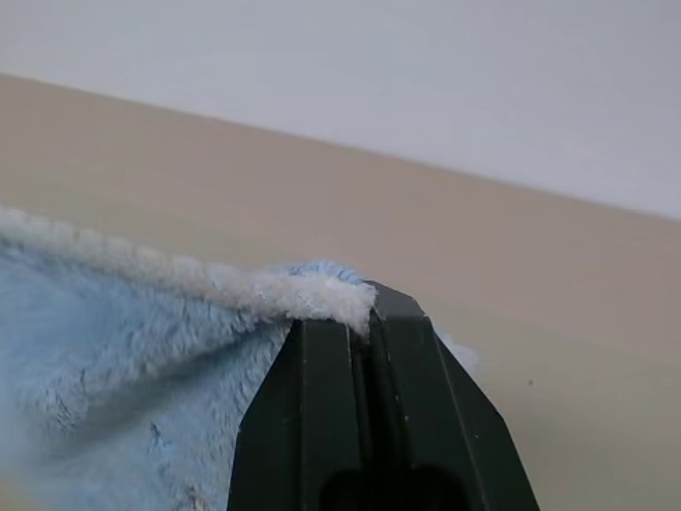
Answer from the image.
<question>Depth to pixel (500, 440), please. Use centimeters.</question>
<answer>It's 6.6 cm away.</answer>
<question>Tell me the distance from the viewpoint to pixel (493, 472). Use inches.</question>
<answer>Somewhere near 2.4 in.</answer>
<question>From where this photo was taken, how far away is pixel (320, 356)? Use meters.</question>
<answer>Somewhere near 0.072 m.</answer>
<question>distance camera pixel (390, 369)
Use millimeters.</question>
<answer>Maybe 71 mm.</answer>
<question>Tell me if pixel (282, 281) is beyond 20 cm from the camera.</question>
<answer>no</answer>
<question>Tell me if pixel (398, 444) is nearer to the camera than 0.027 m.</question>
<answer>no</answer>
